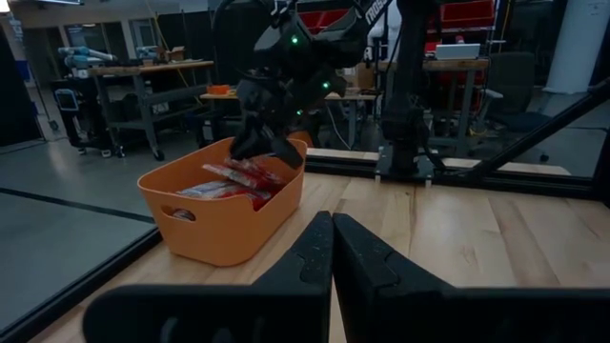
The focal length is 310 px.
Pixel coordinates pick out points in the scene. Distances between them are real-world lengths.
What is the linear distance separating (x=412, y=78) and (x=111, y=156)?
14.246 feet

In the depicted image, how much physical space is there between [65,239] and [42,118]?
3.898 meters

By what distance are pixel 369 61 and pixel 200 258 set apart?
3.074 metres

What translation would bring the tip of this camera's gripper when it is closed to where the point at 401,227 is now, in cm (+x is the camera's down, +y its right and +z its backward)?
(7.5, 15.8, -43.8)

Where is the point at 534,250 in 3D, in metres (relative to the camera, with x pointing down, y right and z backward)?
(0.118, 0.352, -0.473)

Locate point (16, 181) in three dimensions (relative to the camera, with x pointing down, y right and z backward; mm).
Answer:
(80, -3145, -3306)

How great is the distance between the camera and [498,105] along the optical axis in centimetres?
336.6

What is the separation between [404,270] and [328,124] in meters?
3.561

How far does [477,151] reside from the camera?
10.851 feet

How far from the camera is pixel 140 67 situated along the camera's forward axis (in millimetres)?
3594

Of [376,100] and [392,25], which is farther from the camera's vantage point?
[376,100]

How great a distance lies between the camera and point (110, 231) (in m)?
2.282

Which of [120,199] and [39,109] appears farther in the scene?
[39,109]

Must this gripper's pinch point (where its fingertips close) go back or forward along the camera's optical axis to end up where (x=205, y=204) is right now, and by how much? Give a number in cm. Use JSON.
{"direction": "forward", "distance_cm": 28.6}

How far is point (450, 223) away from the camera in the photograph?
55.5cm

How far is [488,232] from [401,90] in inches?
12.57

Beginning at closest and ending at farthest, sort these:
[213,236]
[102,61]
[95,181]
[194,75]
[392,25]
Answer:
[213,236] → [392,25] → [95,181] → [102,61] → [194,75]

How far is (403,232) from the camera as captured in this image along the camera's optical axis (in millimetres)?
531

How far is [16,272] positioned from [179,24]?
4393 millimetres

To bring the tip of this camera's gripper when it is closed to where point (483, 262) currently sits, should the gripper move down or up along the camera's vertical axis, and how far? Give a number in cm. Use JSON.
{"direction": "down", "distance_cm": 11.1}

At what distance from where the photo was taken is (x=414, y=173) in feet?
2.333

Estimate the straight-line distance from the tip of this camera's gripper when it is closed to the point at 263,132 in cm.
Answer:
38.7

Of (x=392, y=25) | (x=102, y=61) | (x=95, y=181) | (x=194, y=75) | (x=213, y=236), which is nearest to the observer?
(x=213, y=236)

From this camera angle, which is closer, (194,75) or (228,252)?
(228,252)

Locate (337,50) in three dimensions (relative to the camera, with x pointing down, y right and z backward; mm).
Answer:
(-182, 46, -455)

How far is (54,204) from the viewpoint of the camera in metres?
2.745

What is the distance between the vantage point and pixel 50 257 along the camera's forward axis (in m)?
1.988
